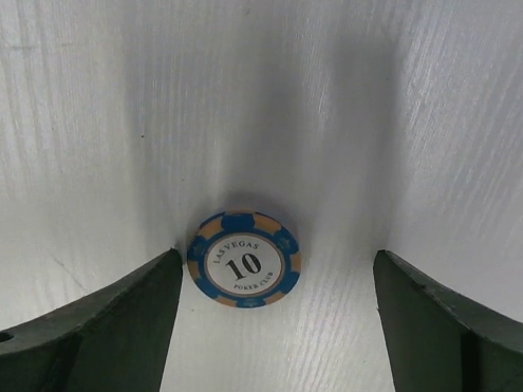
Prompt: I'm curious how wide the blue chip at (244, 262) is. Measure in cm.
Response: 3.9

